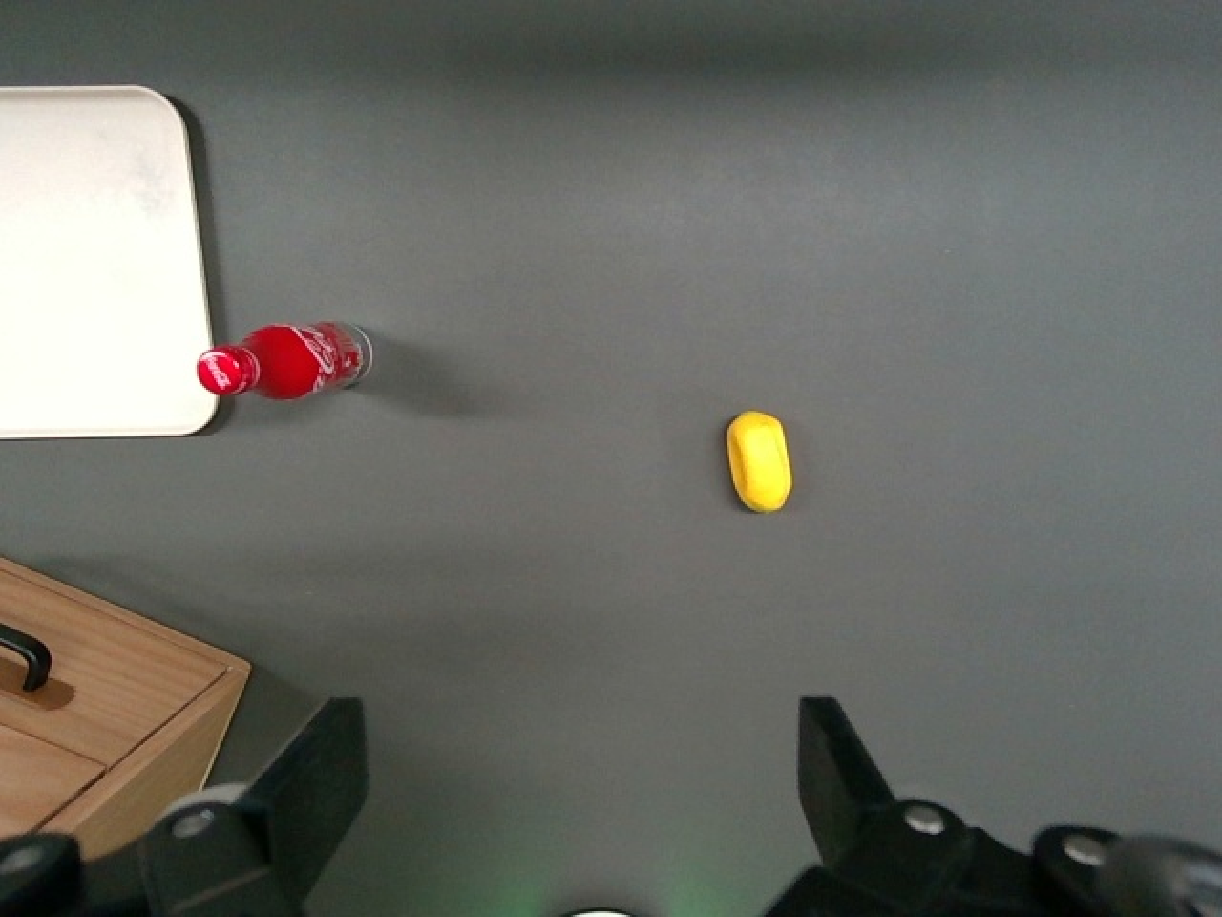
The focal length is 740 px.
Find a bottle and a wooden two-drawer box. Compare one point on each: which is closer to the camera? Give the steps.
Bottle: at (281, 362), depth ~ 46.0 cm
Wooden two-drawer box: at (121, 734), depth ~ 50.9 cm
Comparison: 46.0 < 50.9
Answer: bottle
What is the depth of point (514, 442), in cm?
61.0
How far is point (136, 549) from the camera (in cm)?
62.5
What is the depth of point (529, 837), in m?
0.681
